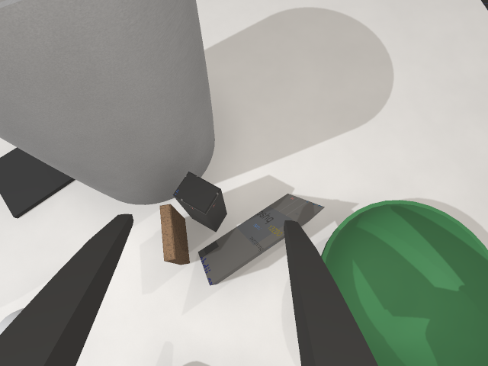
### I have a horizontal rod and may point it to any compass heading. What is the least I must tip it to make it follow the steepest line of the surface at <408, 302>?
0 deg

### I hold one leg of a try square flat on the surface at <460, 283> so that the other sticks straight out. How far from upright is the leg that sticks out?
55 deg

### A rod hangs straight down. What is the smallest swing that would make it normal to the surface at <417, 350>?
42 deg

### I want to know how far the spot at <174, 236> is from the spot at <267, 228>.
7 cm

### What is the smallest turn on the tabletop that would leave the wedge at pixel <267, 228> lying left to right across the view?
33 deg

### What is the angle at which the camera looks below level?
71 deg

